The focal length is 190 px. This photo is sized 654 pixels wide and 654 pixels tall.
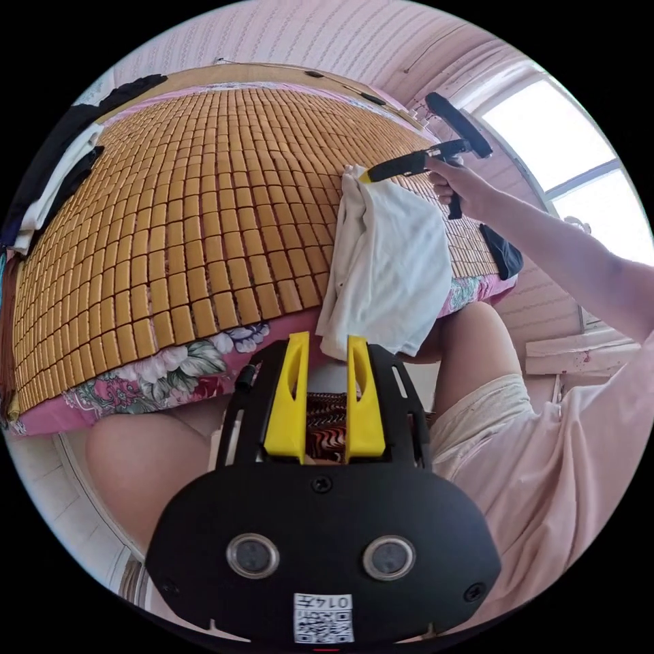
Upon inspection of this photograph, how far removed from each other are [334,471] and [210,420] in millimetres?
281

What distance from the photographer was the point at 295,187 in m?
0.255

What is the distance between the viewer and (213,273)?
192 mm

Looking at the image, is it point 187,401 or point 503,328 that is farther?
point 503,328

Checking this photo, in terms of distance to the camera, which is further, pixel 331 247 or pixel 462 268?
pixel 462 268

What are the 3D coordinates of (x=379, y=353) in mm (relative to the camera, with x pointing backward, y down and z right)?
(-103, 11, 27)

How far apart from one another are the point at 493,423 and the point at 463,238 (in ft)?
1.680

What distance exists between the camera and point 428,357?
0.468 metres

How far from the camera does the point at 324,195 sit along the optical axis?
0.274 meters

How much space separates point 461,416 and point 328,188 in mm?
454

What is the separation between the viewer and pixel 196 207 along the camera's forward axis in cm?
18.9

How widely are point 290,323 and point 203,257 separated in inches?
5.37

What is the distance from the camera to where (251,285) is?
0.209 meters

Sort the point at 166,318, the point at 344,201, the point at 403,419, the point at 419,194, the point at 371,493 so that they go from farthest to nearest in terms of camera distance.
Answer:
the point at 419,194
the point at 344,201
the point at 166,318
the point at 403,419
the point at 371,493

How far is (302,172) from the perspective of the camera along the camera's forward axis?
10.44 inches

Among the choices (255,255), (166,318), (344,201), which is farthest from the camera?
(344,201)

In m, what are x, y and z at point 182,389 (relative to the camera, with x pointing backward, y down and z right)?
(-0.185, 0.068, -0.179)

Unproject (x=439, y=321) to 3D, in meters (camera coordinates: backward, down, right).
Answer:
(-0.435, -0.029, 0.271)

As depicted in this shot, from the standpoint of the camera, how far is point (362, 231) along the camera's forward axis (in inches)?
10.94

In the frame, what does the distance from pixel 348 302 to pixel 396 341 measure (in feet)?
0.346

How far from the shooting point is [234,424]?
65 mm

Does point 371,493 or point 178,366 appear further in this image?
point 178,366

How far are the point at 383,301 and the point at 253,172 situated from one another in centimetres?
29.5
